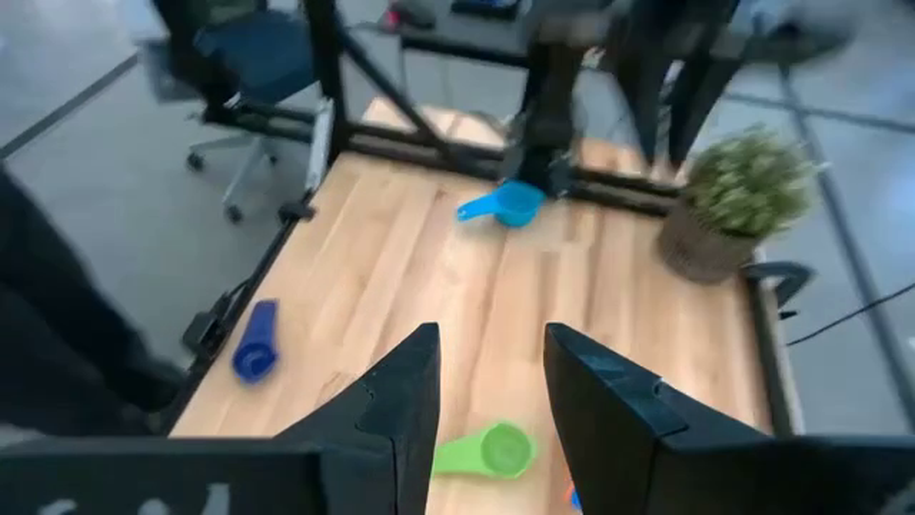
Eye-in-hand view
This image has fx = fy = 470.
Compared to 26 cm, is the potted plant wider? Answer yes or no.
No
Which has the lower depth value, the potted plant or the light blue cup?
The potted plant
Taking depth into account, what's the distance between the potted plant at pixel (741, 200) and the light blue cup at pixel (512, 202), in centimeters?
32.7 cm
